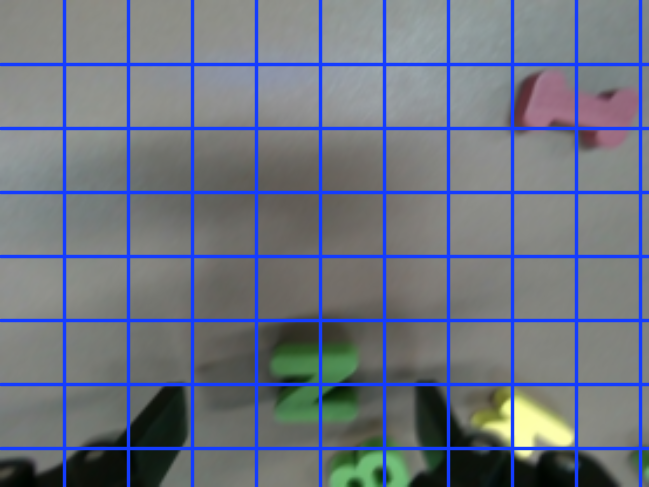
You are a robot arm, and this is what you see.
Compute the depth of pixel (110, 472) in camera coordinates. Maybe 94 millimetres.
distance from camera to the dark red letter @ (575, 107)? Around 121 millimetres.
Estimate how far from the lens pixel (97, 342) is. Estimated at 152 millimetres.
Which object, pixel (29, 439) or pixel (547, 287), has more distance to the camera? Pixel (29, 439) is the farther one.
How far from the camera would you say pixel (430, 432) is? That's 125 millimetres.
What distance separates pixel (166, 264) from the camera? About 143 millimetres.
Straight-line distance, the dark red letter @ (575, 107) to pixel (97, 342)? Estimated: 189 millimetres.
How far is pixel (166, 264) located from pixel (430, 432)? 107 millimetres or so.
